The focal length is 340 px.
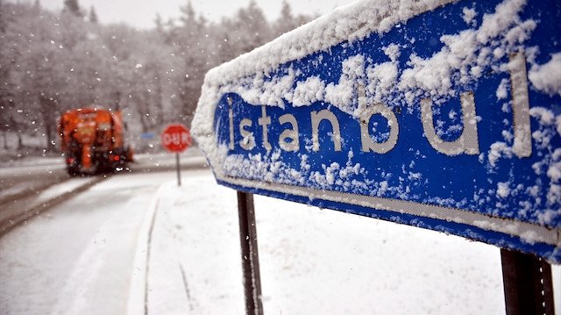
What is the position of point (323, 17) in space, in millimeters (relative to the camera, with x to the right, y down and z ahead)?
(127, -409, 988)

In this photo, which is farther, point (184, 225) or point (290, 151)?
point (184, 225)

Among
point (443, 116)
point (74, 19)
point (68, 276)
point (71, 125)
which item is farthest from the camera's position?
point (74, 19)

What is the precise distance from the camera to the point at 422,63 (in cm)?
69

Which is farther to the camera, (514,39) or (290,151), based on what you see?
(290,151)

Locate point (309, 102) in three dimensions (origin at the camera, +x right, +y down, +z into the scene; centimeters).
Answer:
(9, -17, 104)

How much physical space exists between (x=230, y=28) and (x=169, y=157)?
98.7 feet

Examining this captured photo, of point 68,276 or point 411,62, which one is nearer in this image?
point 411,62

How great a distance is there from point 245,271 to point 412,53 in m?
1.32

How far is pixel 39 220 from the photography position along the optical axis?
23.5 ft

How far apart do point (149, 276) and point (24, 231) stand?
14.2 feet

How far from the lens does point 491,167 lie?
23.2 inches

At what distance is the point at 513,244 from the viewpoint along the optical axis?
0.58m

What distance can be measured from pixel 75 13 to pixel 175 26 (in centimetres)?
3959

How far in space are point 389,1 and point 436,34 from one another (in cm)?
15

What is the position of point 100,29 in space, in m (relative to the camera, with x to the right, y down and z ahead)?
(-29.68, -21.09, 55.44)

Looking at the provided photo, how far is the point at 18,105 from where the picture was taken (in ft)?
120

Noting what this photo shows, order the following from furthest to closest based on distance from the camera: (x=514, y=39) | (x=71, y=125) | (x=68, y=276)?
(x=71, y=125) > (x=68, y=276) > (x=514, y=39)

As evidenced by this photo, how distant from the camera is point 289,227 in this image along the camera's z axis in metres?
5.08

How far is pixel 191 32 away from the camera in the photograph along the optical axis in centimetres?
5128

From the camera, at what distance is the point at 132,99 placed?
45531 mm

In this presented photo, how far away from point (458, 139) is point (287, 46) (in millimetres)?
672

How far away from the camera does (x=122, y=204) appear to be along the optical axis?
8375mm
